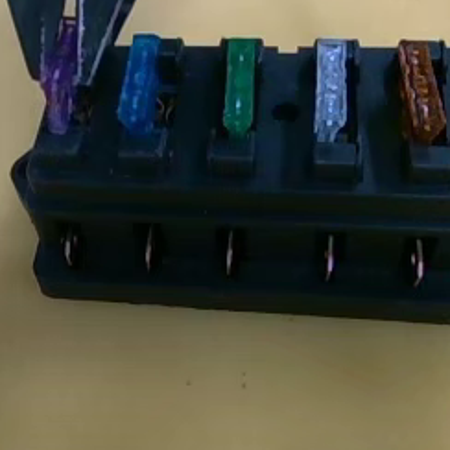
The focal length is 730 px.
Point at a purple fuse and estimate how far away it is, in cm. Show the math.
Position in the image: (59, 63)
Edges: (59, 28), (59, 133)
Size in the image = 133 - 28 = 105 px
Physical size ≈ 1.8 cm
Distance from the camera = focal length · physical size / size in the image = 730 · 1.8 / 105 = 12.5 cm
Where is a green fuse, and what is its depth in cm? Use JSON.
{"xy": [240, 47], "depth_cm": 13.2}
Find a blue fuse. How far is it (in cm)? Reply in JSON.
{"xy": [141, 82], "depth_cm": 12.8}
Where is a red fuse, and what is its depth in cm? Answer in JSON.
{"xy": [425, 118], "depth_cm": 12.1}
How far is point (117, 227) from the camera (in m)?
0.133
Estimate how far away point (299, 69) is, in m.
0.134
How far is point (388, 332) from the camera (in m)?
0.135
